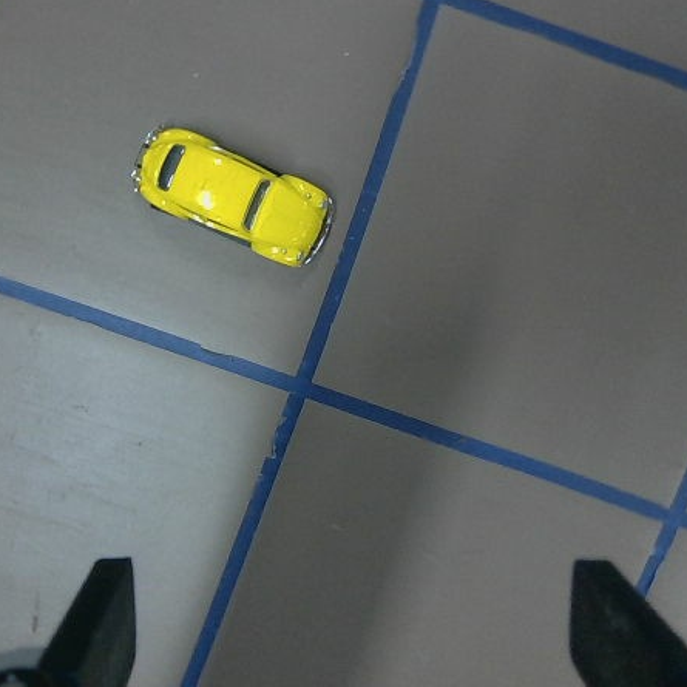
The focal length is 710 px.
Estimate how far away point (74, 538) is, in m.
0.434
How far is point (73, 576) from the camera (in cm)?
43.7
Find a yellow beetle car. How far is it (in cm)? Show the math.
Position in the image: (196, 181)
Edge pixels: (139, 155), (325, 236)
Size in pixels = sqrt((325 - 139)^2 + (236 - 155)^2) = 203 px
Physical size: about 11.2 cm
Distance = focal length * physical size / size in pixels = 710 * 11.2 / 203 = 39.2 cm
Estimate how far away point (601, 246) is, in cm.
41.3
